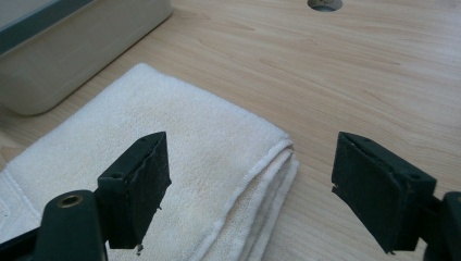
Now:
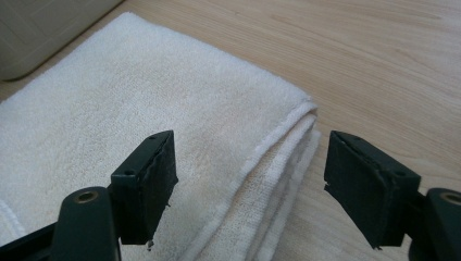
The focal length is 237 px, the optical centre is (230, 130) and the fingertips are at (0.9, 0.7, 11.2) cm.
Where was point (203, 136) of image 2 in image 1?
[203, 167]
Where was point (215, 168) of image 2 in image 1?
[212, 192]
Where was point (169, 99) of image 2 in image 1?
[175, 136]
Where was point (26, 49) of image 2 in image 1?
[51, 89]
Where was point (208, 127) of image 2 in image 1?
[207, 160]
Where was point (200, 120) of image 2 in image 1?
[201, 153]
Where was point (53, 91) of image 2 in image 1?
[84, 131]
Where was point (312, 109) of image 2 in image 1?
[288, 145]
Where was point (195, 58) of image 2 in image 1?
[196, 103]
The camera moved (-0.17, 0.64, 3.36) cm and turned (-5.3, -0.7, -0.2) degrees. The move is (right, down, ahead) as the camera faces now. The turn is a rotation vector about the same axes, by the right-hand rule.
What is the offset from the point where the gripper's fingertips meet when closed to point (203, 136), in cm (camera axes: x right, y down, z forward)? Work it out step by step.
In image 1: (203, 167)
Lens distortion: small
Corrected for the turn = (203, 167) rotated by (5.3, 0.7, 0.2) degrees = (206, 145)
Parallax in y = 145 − 136 = 9 px, too small to triangulate
Estimated depth ≈ 12.1 cm
Right of the camera = (x − centre x) × depth / focal length = (203 − 230) × 12.1 / 237 = -1.4 cm
Down from the camera = (y − centre y) × depth / focal length = (136 − 130) × 12.1 / 237 = 0.3 cm
From the fingertips = (right, down, depth) − fingertips = (-1.4, 0.3, 12.1) − (0.9, 0.7, 11.2) = (-2.3, -0.4, 0.9) cm
Would the fingertips close on that exact spot? maybe
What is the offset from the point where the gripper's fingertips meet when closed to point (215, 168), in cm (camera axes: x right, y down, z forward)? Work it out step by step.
In image 1: (212, 192)
Lens distortion: small
Corrected for the turn = (212, 192) rotated by (5.3, 0.7, 0.2) degrees = (215, 169)
Parallax in y = 169 − 168 = 1 px, too small to triangulate
Estimated depth ≈ 11.4 cm
Right of the camera = (x − centre x) × depth / focal length = (215 − 230) × 11.4 / 237 = -0.7 cm
Down from the camera = (y − centre y) × depth / focal length = (168 − 130) × 11.4 / 237 = 1.8 cm
From the fingertips = (right, down, depth) − fingertips = (-0.7, 1.8, 11.4) − (0.9, 0.7, 11.2) = (-1.6, 1.1, 0.2) cm
Would the fingertips close on that exact spot? maybe
